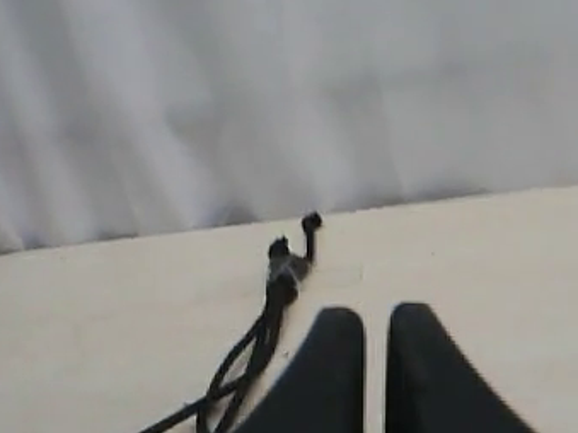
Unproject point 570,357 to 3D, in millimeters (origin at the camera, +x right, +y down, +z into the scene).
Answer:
(169, 84, 501)

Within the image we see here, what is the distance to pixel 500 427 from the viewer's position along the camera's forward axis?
8.2 centimetres

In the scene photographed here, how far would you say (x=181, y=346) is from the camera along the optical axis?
24.81 inches

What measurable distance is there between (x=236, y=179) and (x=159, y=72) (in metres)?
0.121

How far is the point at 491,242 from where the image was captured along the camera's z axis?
2.128 feet

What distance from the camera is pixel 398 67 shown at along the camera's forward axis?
700 mm

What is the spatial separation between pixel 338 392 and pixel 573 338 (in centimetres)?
46.3

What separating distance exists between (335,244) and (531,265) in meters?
0.176

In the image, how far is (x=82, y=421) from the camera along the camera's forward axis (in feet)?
1.885

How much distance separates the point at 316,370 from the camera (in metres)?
0.095

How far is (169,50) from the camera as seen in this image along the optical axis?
0.751 m

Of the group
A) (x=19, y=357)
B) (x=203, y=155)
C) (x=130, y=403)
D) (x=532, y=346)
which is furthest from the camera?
(x=203, y=155)

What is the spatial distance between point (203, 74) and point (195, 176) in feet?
0.344

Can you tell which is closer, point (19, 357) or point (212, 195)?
point (19, 357)

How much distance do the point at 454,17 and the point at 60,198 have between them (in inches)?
17.03

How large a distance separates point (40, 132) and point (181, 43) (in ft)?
0.590

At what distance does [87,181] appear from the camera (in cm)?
84.0

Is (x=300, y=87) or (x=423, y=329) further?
(x=300, y=87)

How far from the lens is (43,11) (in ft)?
2.507

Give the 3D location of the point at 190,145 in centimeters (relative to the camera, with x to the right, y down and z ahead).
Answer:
(-9.2, -6.7, 79.4)

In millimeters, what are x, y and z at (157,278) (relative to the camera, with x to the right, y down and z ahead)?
(-114, 54, 746)

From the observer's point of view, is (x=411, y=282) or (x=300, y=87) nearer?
(x=411, y=282)

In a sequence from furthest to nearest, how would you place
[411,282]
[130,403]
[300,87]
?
[300,87] → [411,282] → [130,403]
